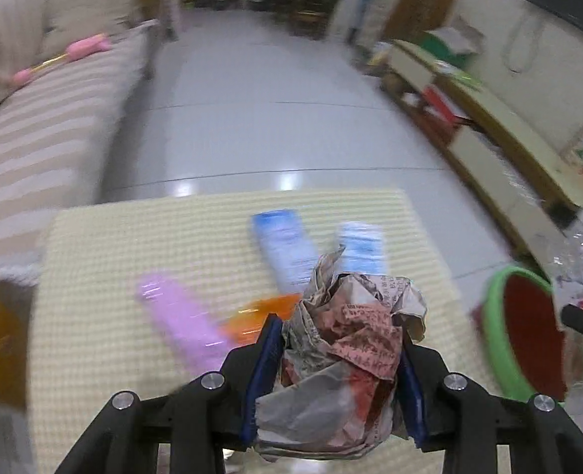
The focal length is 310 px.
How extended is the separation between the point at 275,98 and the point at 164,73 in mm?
794

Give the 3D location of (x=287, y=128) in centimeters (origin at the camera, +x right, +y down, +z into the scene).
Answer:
(-2.6, -51.4, 140.5)

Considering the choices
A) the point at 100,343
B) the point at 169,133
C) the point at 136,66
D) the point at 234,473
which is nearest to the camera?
the point at 234,473

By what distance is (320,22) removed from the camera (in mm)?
2525

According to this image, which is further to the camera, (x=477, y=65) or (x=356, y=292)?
(x=477, y=65)

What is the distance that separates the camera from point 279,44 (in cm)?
233.0

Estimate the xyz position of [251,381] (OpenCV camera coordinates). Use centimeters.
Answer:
(-1.2, 3.9, 7.8)

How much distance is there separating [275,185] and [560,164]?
1.308m

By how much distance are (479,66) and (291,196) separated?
1867 mm

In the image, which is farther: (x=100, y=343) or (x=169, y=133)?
(x=169, y=133)

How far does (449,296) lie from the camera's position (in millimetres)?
372

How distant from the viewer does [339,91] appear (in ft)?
5.943

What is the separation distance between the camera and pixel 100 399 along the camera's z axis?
0.228m

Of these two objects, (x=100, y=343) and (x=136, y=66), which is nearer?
(x=100, y=343)

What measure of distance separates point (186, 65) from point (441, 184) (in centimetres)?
176.4

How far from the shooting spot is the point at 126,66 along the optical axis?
88.1 centimetres

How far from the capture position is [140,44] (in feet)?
3.471

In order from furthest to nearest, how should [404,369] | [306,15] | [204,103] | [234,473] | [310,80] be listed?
[306,15], [310,80], [204,103], [234,473], [404,369]

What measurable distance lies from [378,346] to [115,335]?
28.9 centimetres

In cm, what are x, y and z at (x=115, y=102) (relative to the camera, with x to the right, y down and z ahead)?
(-51.3, -37.9, 71.7)

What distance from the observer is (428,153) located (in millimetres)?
1512

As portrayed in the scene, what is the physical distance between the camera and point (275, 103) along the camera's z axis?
61.12 inches

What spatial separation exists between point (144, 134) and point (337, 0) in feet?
7.792
